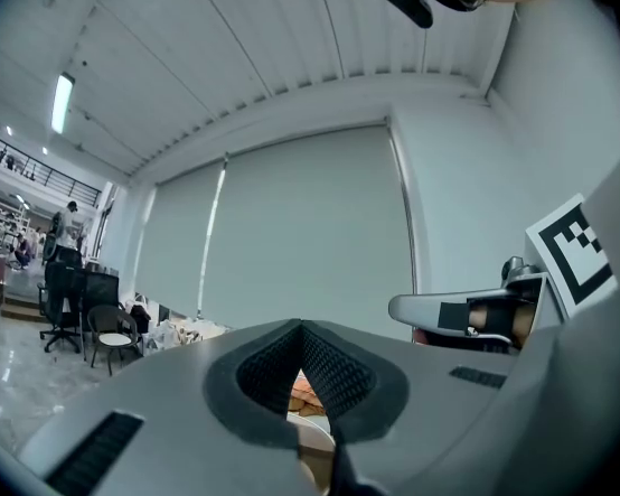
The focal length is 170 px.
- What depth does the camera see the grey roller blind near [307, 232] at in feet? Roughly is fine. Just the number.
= 4
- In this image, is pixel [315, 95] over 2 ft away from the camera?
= Yep.
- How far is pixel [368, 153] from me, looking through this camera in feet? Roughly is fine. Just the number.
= 4
